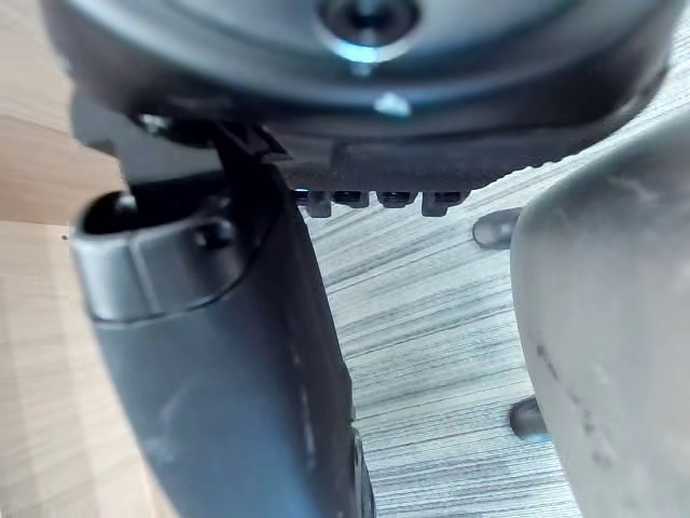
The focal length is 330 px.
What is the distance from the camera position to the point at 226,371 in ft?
0.20

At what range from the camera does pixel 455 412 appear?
2.024ft

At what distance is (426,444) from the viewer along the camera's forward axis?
0.64 meters

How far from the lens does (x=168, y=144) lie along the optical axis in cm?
5.0

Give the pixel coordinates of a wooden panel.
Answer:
(37, 324)

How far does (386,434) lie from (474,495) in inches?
7.38

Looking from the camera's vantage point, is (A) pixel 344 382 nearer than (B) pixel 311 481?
No

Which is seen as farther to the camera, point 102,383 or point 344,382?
point 102,383

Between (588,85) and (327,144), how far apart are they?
4.7 cm

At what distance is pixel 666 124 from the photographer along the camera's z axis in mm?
102

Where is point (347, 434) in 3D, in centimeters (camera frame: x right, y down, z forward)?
(-0.1, 4.8, 9.2)

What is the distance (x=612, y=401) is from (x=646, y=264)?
0.05m

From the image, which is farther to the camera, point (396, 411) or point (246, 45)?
point (396, 411)

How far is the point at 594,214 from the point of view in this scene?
0.393 feet

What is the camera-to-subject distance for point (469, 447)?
1.988 feet

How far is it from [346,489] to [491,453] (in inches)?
25.02

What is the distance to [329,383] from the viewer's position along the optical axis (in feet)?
0.27

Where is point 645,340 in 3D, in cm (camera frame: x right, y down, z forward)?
(9.5, 2.4, 10.4)
